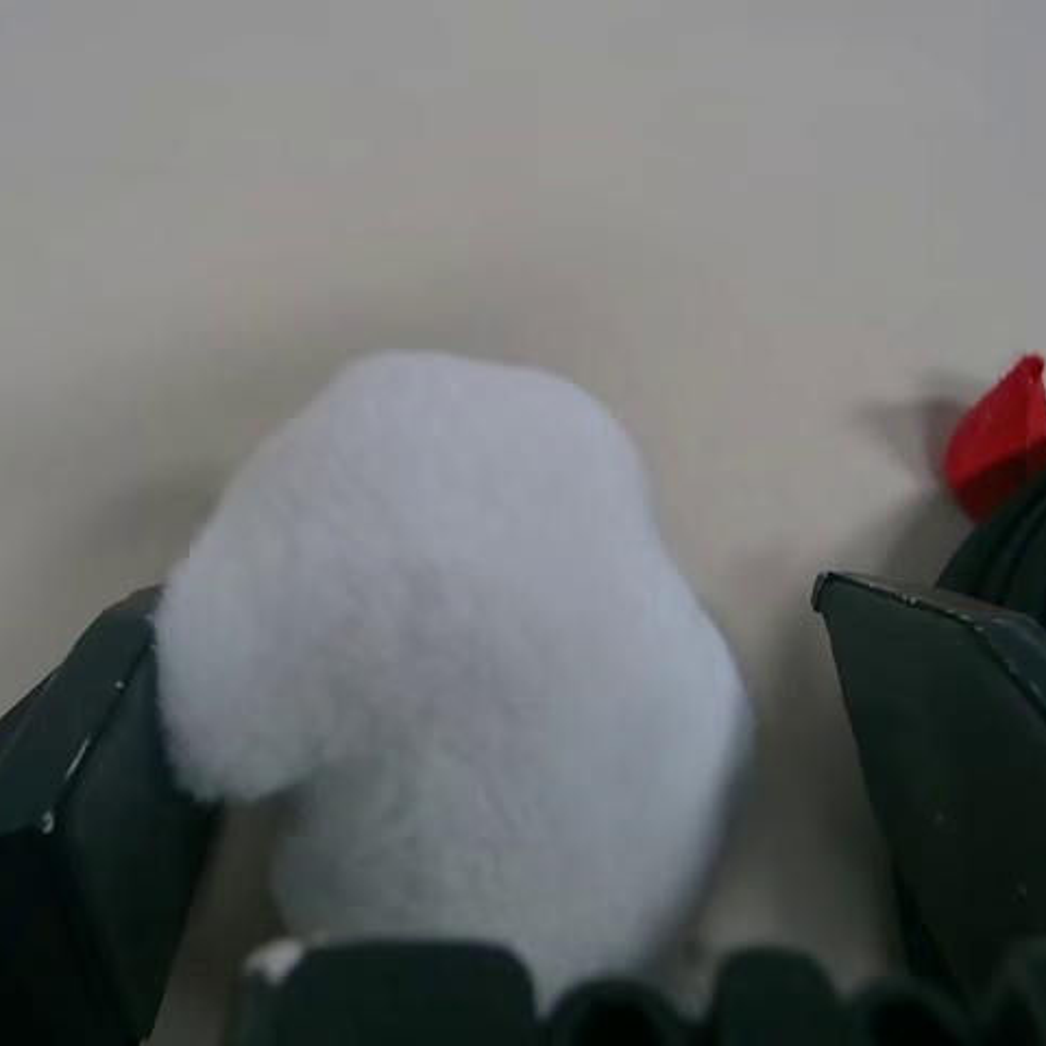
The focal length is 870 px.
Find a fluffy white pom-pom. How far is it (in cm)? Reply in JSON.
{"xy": [458, 657], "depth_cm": 6.9}
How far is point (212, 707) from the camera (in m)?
0.069
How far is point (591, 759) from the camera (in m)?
0.072
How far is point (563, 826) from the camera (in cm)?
7.1
